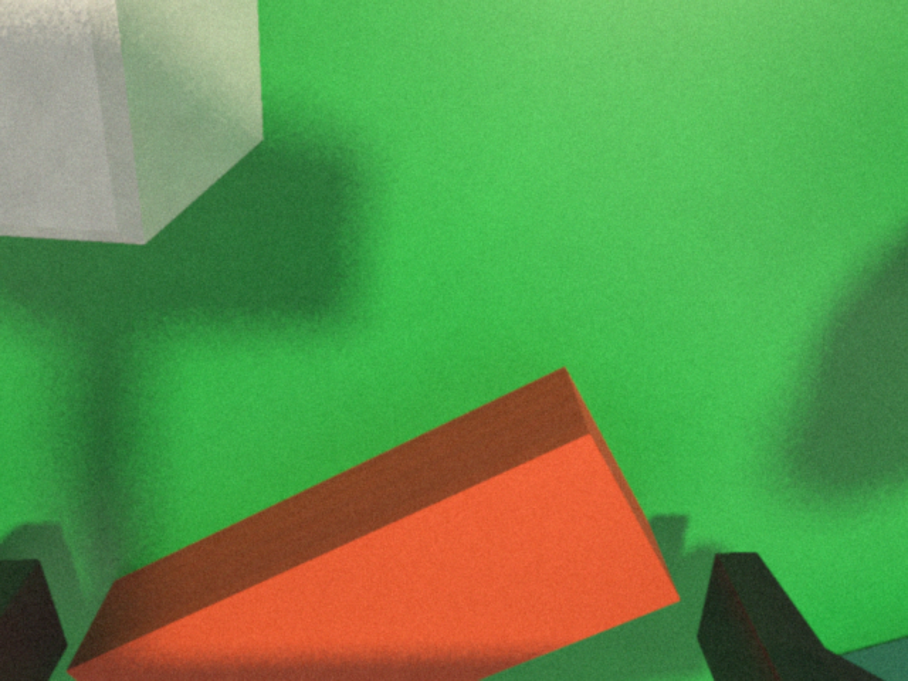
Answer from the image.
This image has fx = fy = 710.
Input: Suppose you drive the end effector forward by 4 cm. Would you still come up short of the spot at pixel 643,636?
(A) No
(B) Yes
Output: A
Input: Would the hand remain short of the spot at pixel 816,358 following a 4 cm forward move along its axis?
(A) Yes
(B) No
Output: B
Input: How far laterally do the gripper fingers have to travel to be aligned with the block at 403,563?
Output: 0.4 cm right
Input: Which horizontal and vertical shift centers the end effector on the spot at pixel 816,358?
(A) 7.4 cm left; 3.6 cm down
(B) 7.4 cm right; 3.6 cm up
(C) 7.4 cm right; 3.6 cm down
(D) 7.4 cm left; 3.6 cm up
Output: B
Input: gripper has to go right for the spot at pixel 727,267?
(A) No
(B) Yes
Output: B
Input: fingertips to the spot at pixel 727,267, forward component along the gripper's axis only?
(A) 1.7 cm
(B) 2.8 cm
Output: A
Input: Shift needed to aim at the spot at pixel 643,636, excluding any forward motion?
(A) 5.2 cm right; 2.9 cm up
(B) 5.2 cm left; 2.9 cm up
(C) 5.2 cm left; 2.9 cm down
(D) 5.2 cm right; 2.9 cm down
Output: D
